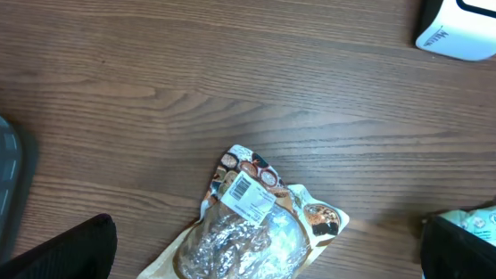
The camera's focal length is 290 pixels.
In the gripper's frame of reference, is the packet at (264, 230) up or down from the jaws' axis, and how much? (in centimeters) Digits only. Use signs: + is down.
15.9
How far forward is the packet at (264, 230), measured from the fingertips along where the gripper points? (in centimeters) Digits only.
15.8
